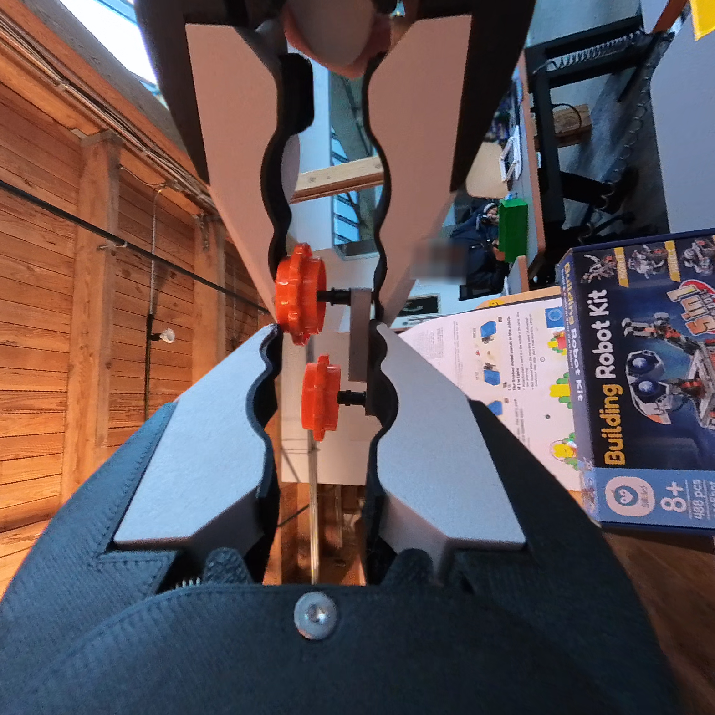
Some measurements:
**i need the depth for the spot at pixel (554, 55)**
approx. 215.6 centimetres

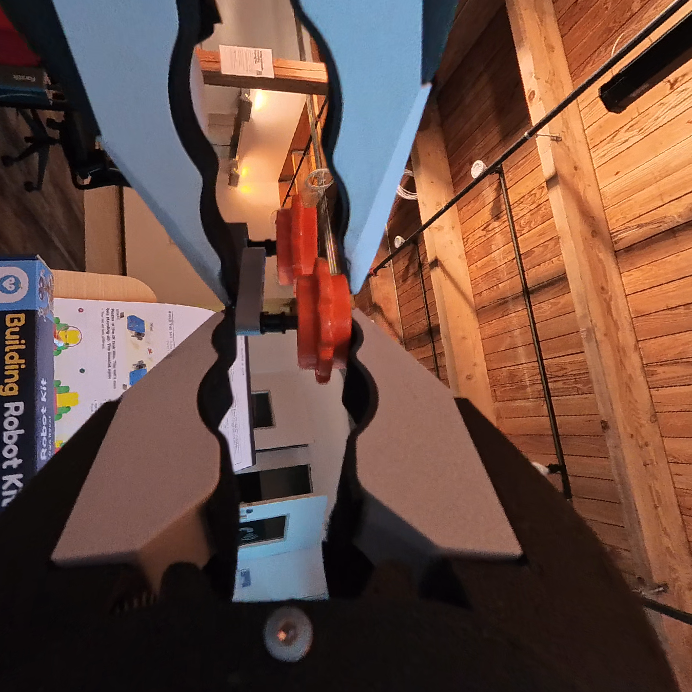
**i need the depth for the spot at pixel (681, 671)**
approx. 216.2 centimetres

